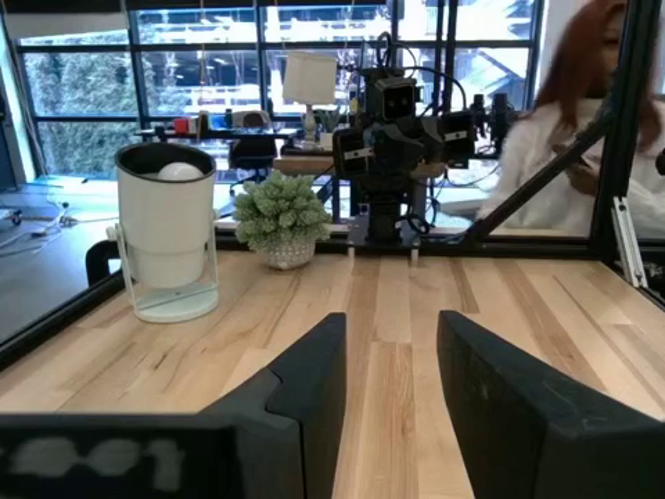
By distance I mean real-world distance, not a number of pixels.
direct distance the spot at (115, 325)–the spot at (25, 445) ... 0.565 meters.
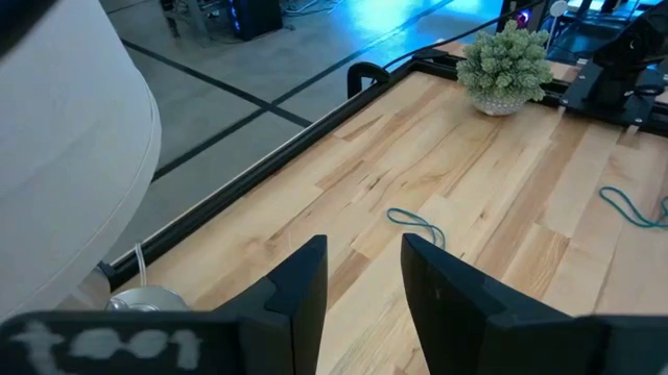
direct distance the spot at (209, 202)–the spot at (533, 159) ... 0.505 meters.
